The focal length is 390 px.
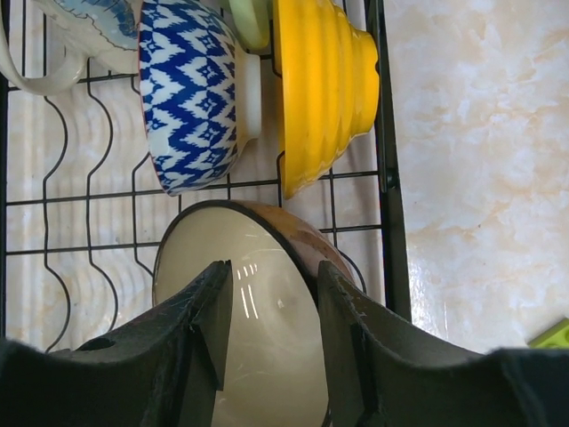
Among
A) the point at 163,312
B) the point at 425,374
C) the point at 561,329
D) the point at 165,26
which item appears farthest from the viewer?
the point at 561,329

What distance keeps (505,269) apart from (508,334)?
0.045 meters

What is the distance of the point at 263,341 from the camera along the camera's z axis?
0.205 metres

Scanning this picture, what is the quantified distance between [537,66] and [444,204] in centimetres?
12.0

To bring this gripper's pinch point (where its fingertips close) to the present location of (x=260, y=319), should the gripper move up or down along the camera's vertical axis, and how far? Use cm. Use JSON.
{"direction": "down", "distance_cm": 3.6}

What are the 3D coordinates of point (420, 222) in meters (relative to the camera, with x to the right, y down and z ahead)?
(0.097, 0.007, 0.274)

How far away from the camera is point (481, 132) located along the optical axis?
275 mm

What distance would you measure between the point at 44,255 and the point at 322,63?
266mm

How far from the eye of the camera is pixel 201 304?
0.098 metres

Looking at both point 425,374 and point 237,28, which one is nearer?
point 425,374

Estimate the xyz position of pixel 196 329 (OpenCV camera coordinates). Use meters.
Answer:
(-0.020, 0.026, 0.087)

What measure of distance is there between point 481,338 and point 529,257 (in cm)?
6.5

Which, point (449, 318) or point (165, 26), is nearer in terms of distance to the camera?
point (165, 26)

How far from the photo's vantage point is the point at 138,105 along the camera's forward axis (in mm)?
307

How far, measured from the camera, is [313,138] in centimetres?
17.7

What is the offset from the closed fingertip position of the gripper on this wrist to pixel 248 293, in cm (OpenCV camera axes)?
(-1.5, 2.2, 6.0)

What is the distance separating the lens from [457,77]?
0.921ft

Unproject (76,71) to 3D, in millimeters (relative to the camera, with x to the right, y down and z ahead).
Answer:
(-148, -100, 269)

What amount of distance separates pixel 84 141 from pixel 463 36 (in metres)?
0.304

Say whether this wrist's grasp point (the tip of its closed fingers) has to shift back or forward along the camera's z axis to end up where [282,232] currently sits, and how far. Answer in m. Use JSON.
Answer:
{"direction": "forward", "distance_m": 0.030}

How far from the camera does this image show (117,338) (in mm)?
75

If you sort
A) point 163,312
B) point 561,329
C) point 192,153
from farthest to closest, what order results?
point 561,329
point 192,153
point 163,312

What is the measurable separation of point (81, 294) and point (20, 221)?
0.266 ft

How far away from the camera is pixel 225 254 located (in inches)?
8.36

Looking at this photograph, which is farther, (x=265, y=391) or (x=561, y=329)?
(x=561, y=329)

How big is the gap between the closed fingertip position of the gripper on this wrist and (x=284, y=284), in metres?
0.056

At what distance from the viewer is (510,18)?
28.0cm
